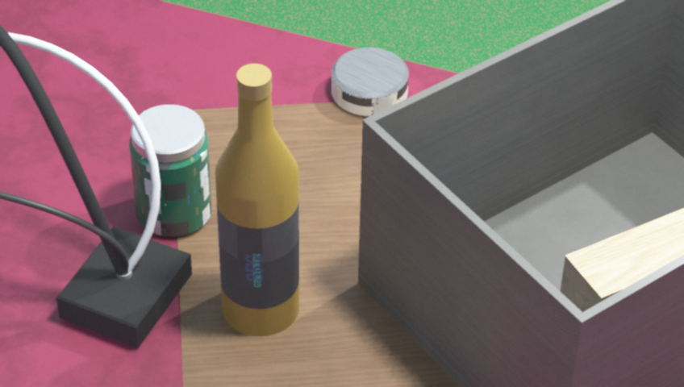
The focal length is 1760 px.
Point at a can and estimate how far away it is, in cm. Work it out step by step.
Pixel: (369, 81)
Edges: (331, 82), (407, 82)
Apparent size = 407 − 331 = 76 px
True size ≈ 8.3 cm
Distance = focal length × true size / apparent size = 1760 × 8.3 / 76 = 192.2 cm
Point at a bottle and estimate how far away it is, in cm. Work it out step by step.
Pixel: (258, 216)
Edges: (216, 201), (299, 198)
Apparent size = √((299 − 216)² + (201 − 198)²) = 83 px
True size ≈ 7.5 cm
Distance = focal length × true size / apparent size = 1760 × 7.5 / 83 = 159.0 cm
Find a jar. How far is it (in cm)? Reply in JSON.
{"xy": [176, 170], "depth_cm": 172.6}
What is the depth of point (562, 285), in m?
1.71
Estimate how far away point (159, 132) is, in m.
1.73
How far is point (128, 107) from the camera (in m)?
1.65
